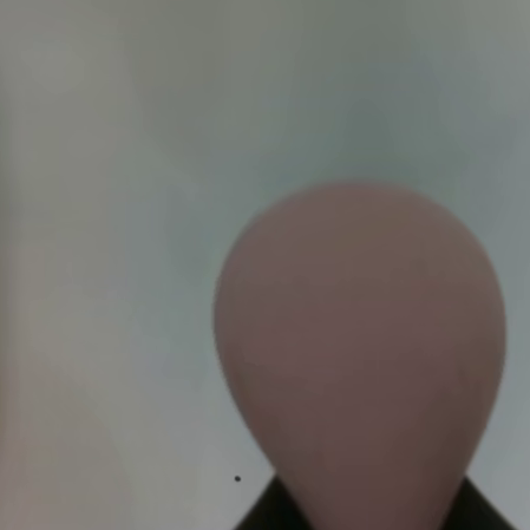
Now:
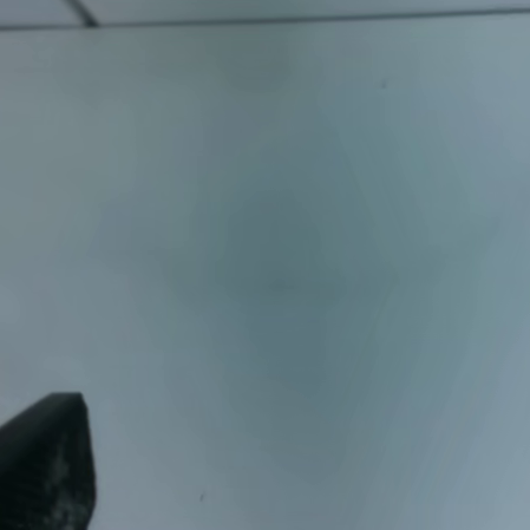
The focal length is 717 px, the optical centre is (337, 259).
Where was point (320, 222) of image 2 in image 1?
[454, 28]
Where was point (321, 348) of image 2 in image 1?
[442, 158]
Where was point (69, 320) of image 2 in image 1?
[197, 106]
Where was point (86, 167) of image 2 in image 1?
out of view
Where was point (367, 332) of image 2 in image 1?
[490, 146]
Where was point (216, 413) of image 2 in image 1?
[334, 212]
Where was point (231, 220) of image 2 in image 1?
[364, 18]
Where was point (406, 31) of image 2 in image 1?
out of view
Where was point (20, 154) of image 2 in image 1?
out of view
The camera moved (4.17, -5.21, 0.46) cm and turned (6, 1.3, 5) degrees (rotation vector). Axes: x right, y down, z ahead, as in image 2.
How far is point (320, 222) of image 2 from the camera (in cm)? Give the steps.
Same point in image 1: (454, 28)
Lens distortion: small
Corrected for the turn = (454, 28) rotated by (-6, -1.3, -5) degrees = (418, 101)
Shift in y = 101 − 222 = -121 px
Pixels from centre = 101 − 259 = -158 px
Depth = (focal length × move down − pixels from centre × move ahead) ÷ shift = (717 × (-5.21) − (-158) × 0.46) ÷ (-121) = (-3735.57 − (-72.68)) ÷ (-121) = -3662.89 ÷ (-121) = 30.3 cm
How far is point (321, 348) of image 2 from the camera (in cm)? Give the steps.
Same point in image 1: (442, 158)
Lens distortion: small
Corrected for the turn = (442, 158) rotated by (-6, -1.3, -5) degrees = (419, 226)
Shift in y = 226 − 348 = -122 px
Pixels from centre = 226 − 259 = -33 px
Depth = (focal length × move down − pixels from centre × move ahead) ÷ shift = (717 × (-5.21) − (-33) × 0.46) ÷ (-122) = (-3735.57 − (-15.18)) ÷ (-122) = -3720.39 ÷ (-122) = 30.5 cm
